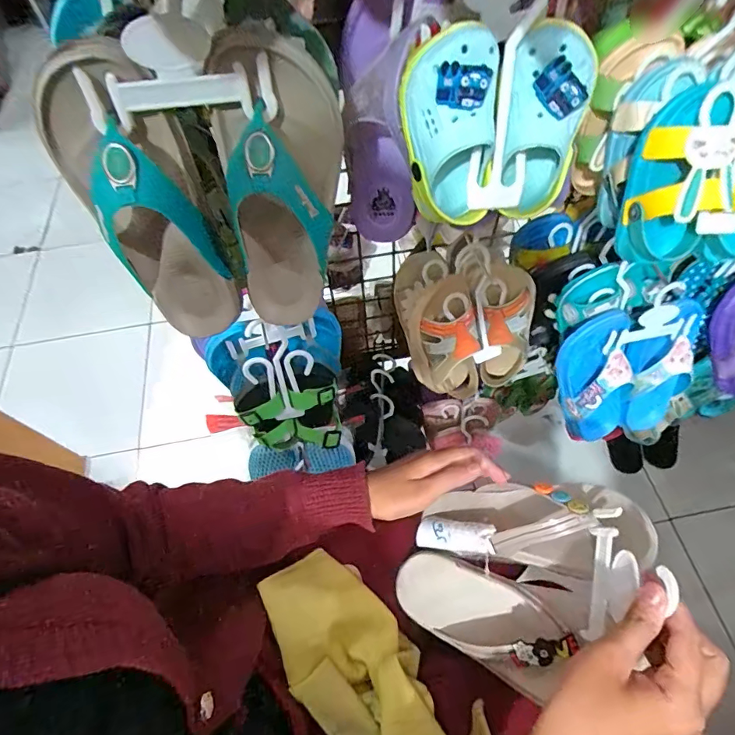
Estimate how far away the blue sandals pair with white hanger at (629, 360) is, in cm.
57.7
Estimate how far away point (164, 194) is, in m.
0.292
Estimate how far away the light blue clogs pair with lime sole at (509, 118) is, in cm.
31.4
